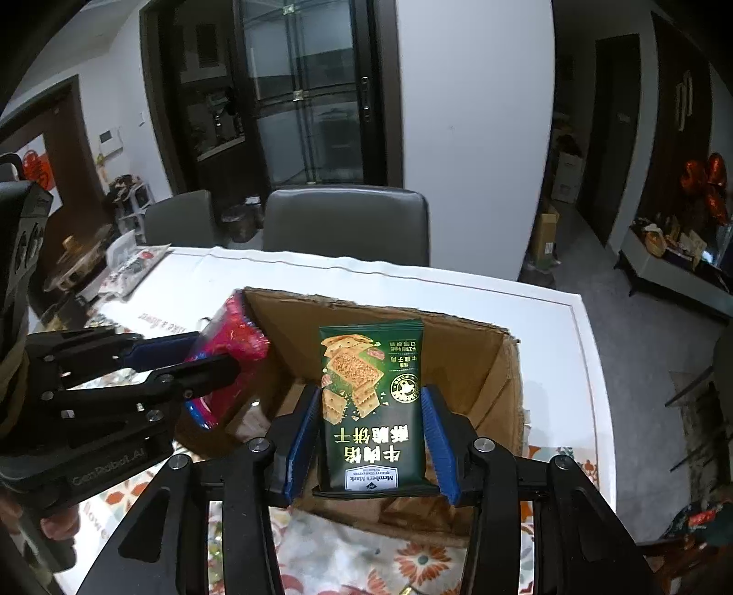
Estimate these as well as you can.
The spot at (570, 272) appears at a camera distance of 164 cm.
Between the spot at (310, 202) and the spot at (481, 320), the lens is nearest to the spot at (481, 320).
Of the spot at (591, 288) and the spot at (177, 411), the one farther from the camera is the spot at (591, 288).
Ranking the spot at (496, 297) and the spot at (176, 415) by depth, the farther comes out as the spot at (496, 297).
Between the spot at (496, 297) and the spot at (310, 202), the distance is 41 cm.
